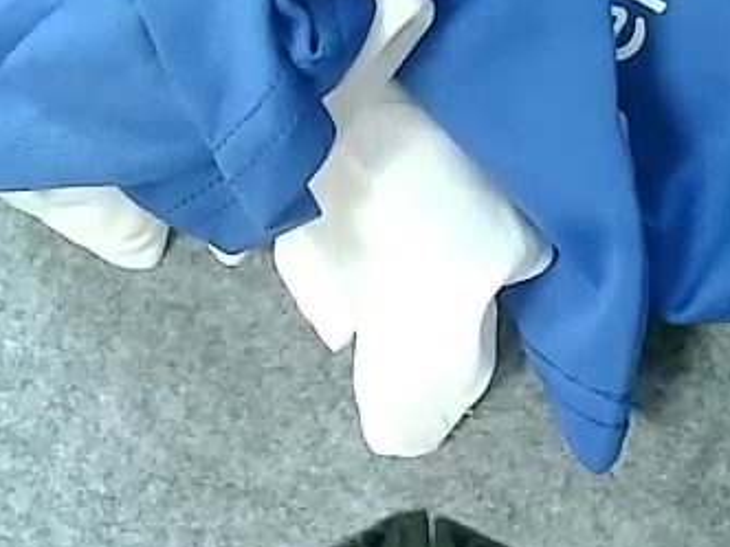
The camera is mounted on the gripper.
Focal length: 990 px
* **sensor-to-point [275, 75] distance:** 18.9 cm
* **point [550, 240] camera range:** 22.3 cm
* **point [75, 159] depth from viewpoint:** 22.6 cm
* **the blue shirt seen at [711, 128] depth estimate:** 21.1 cm
* **Euclidean the white shirt seen at [414, 280]–the blue shirt seen at [711, 128]:** 7.3 cm
* **far object point [315, 526] vs point [97, 168]:** point [315, 526]
* **the white shirt seen at [414, 280] depth:** 22.4 cm
